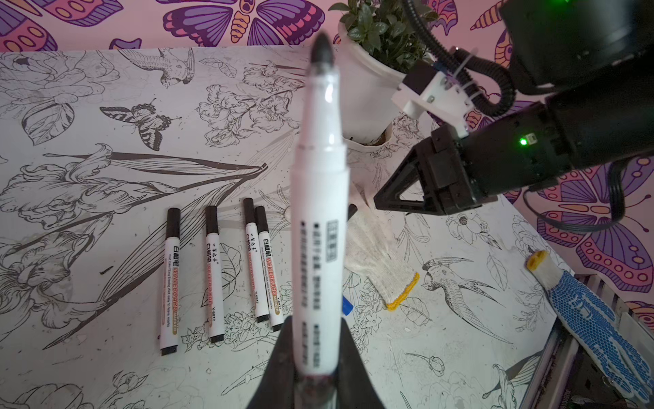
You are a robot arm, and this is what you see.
The smooth white pen @ (318, 169) measures 0.5 inches across.
Along its longest axis, the smooth white pen @ (318, 169) measures 3.1 inches.
In terms of distance to the camera, between the blue-dotted glove @ (587, 316) and the smooth white pen @ (318, 169) the larger belongs to the blue-dotted glove.
In camera coordinates, the black pen cap @ (173, 212) has a depth of 10.3 inches.
